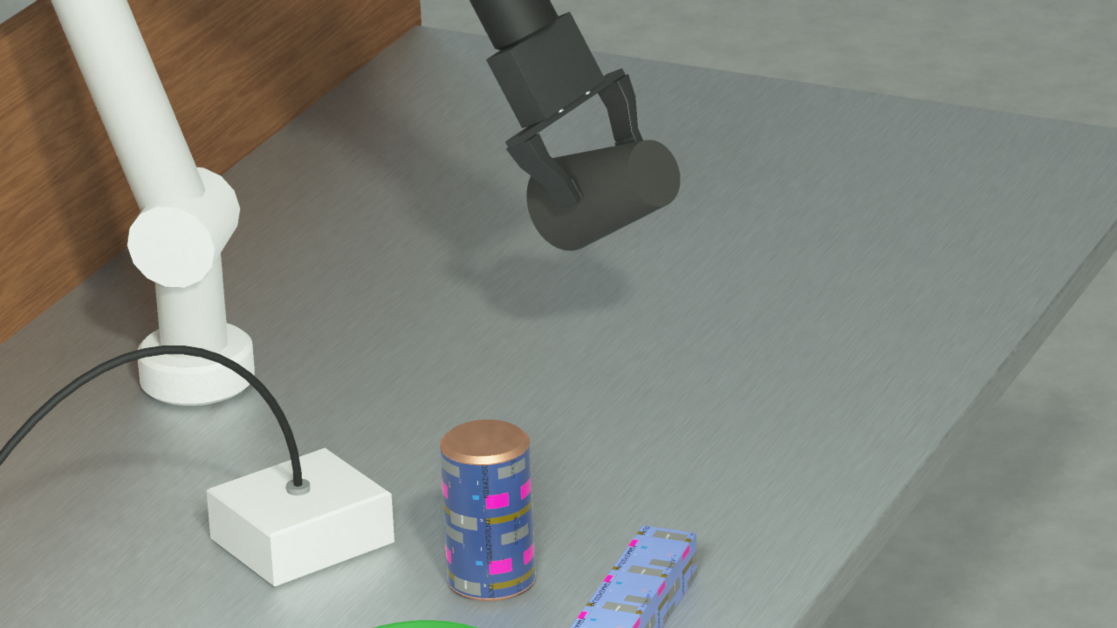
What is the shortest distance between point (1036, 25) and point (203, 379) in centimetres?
334.6

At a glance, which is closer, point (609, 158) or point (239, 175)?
point (609, 158)

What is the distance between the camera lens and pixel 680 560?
9.370 ft

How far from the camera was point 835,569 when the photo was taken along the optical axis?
2.902 meters

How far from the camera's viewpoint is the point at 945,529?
4826 mm

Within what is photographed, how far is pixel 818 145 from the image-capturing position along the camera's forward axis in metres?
3.606

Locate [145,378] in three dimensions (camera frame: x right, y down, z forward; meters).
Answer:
(-0.339, 0.053, 3.188)

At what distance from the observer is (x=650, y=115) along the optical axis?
368.2 centimetres

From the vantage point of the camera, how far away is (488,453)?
111.32 inches

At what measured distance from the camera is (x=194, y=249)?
311.9 centimetres

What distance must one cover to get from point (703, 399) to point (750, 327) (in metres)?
0.136

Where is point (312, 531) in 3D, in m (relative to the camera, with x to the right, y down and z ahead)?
(-0.184, 0.163, 2.909)

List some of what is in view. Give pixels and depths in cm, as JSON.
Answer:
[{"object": "cup", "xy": [605, 193], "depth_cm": 302.7}]

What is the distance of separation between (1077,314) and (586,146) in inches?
73.41

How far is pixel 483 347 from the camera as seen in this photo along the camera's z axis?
128.15 inches

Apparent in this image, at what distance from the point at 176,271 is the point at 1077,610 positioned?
1.813 metres

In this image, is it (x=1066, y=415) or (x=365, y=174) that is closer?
(x=365, y=174)

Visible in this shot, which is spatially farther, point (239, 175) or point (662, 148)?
point (239, 175)
